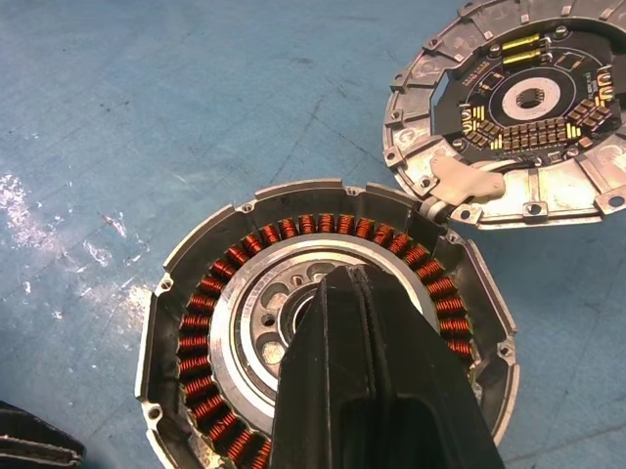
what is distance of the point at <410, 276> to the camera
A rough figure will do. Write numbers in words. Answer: Eleven centimetres
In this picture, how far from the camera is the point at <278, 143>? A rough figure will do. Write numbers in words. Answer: Twenty centimetres
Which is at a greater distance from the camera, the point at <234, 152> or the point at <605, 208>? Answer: The point at <234, 152>
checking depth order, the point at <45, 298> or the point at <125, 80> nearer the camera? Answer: The point at <45, 298>
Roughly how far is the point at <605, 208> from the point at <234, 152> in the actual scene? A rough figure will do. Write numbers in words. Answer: Fifteen centimetres
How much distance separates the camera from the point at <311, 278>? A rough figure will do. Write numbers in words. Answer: Twelve centimetres
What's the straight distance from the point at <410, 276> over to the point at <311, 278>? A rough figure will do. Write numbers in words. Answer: Three centimetres
